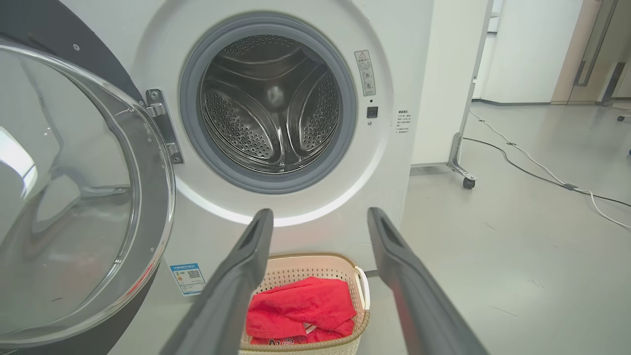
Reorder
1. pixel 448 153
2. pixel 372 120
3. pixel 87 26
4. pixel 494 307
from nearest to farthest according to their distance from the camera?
pixel 87 26 < pixel 372 120 < pixel 494 307 < pixel 448 153

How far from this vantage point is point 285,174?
0.486 m

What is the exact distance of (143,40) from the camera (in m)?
0.314

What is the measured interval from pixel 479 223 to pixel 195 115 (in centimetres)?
109.3

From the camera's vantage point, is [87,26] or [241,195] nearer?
[87,26]

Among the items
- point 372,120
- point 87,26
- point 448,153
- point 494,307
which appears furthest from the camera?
point 448,153

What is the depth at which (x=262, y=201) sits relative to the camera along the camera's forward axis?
1.561 feet

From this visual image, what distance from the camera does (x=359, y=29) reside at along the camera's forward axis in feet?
1.173

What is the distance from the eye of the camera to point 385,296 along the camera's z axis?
0.616m

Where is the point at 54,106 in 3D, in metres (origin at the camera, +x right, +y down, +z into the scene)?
(-0.239, -0.061, 0.207)

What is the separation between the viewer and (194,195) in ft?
1.445

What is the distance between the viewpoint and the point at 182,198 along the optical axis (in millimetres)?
428

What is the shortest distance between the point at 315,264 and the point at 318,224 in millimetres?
100

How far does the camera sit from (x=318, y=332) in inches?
18.08

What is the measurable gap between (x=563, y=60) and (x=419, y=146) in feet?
9.109

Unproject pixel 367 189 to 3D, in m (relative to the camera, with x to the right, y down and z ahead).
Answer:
(0.101, 0.034, 0.477)

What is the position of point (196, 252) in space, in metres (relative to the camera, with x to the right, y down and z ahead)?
(-0.245, 0.164, 0.492)

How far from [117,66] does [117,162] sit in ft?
0.422

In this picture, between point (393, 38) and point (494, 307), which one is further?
point (494, 307)

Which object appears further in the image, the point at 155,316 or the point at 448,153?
the point at 448,153

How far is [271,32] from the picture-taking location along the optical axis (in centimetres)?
34.5

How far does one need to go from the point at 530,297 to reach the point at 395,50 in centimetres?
79.8

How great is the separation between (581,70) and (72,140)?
401.1 cm
